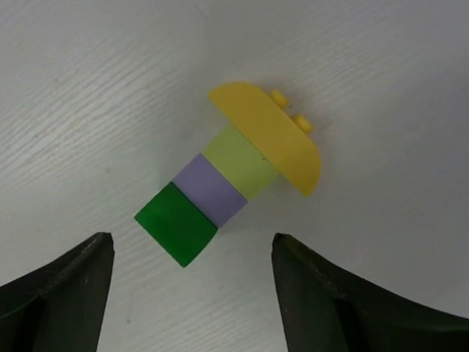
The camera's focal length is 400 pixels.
If the photo is trimmed a little at a time from the bottom, which of the green lego brick near <170, 218> or the lime brick near <231, 153> gets cut off first?
the green lego brick

If someone viewed this photo upside down, would the green lego brick near <170, 218> look higher than the lime brick near <231, 153> to them?
yes

